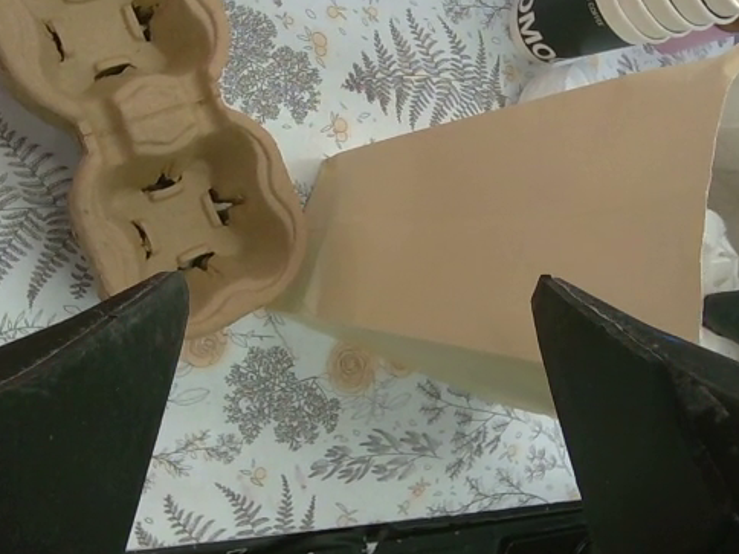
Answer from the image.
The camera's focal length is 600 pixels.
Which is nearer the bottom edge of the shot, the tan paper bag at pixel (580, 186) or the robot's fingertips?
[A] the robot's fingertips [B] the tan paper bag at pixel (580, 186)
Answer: A
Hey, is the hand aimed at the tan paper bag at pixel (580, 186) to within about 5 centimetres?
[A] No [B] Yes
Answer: A
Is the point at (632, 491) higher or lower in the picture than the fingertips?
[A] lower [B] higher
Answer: A
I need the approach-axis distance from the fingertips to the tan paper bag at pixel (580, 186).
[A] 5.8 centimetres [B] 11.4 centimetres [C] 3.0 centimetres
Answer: A
